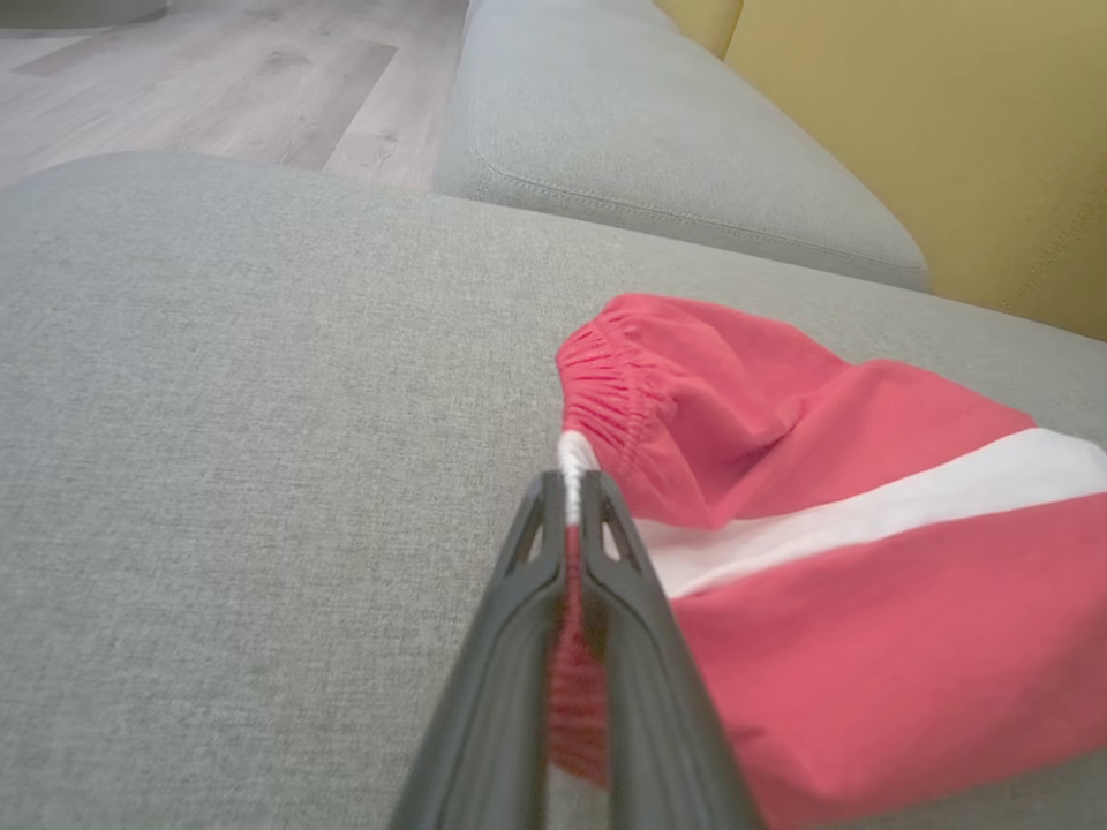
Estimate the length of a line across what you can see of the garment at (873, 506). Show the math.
Physical size ≈ 15.1 cm
Endpoints: (767, 320), (1023, 770)
Size in the image = √((1023 − 767)² + (770 − 320)²) = 518 px
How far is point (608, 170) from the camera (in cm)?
54.2
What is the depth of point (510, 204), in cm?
51.8
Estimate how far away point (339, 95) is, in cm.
148.2
